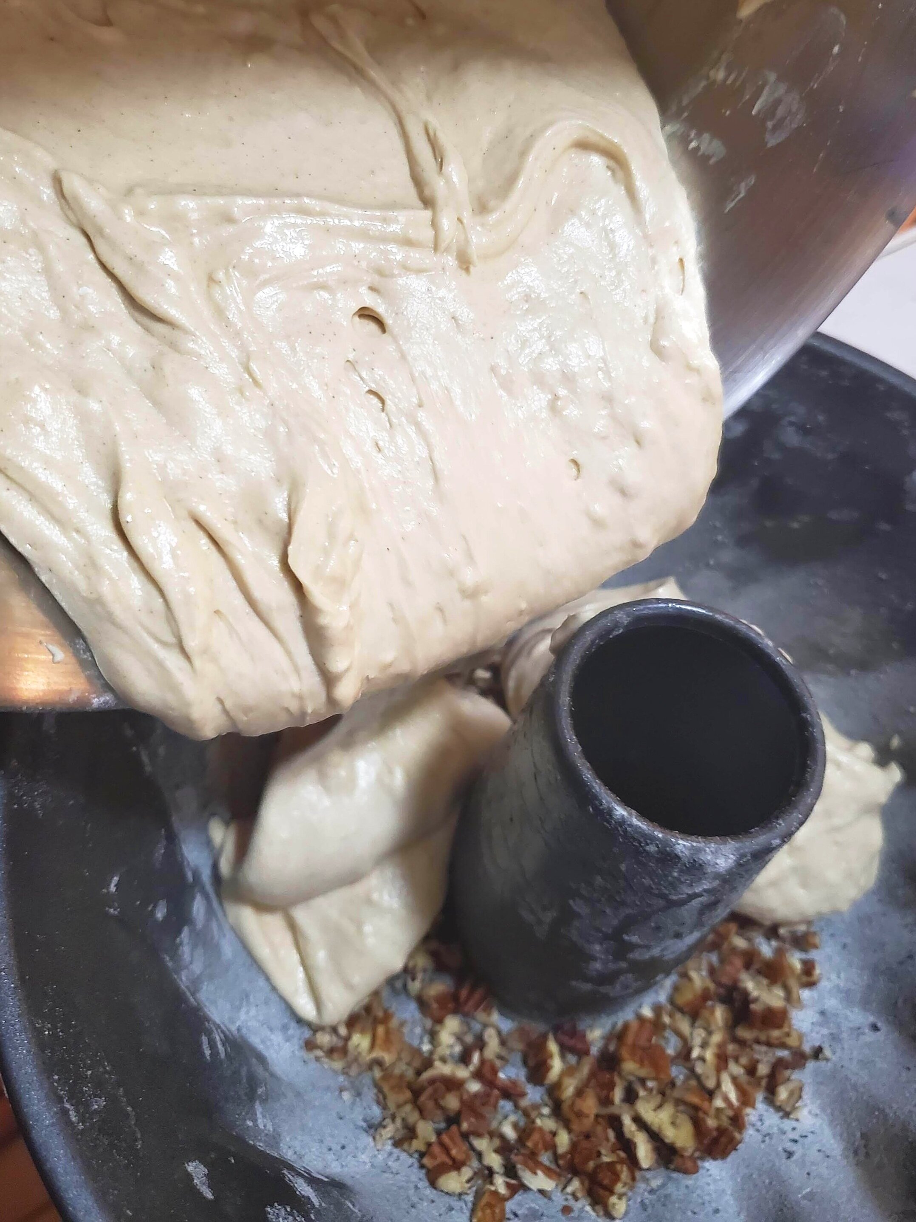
### Camera distance of the bundt pan center tube?
260 mm

### I'm curious how long the bundt pan center tube is.
95 mm

### Let's figure out how wide the bundt pan center tube is.
59 mm

